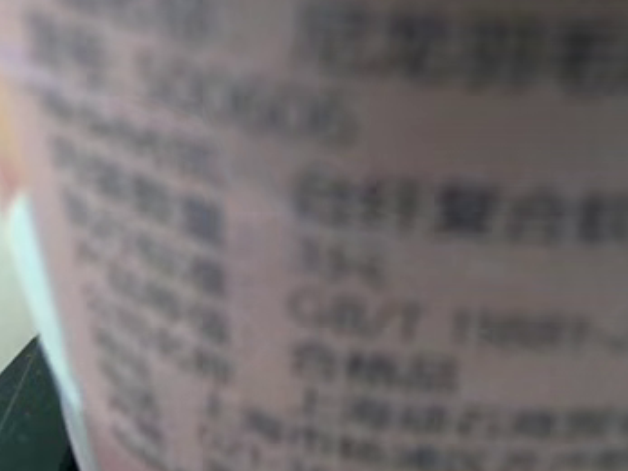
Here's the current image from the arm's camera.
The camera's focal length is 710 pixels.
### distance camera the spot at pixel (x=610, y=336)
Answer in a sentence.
The camera is 1.9 in from the spot at pixel (x=610, y=336).

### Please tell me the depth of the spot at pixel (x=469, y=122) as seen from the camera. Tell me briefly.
About 1.7 in.

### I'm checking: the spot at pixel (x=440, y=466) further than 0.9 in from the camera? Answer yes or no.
yes

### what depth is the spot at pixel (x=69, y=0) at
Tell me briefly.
Roughly 1.9 in.

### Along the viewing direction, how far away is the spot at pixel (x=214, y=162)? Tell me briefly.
Roughly 1.9 in from the viewpoint.

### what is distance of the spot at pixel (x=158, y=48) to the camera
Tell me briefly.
Estimated at 1.8 in.

